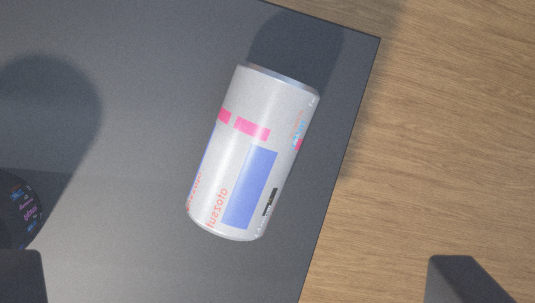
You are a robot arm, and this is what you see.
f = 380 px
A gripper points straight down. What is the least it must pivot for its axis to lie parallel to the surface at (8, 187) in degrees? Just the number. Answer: 0
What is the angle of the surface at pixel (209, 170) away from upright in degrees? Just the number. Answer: 35
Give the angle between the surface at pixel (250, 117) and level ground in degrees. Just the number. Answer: 28
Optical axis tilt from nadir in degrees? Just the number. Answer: 17
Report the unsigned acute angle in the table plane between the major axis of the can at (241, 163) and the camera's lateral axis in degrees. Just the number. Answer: 68
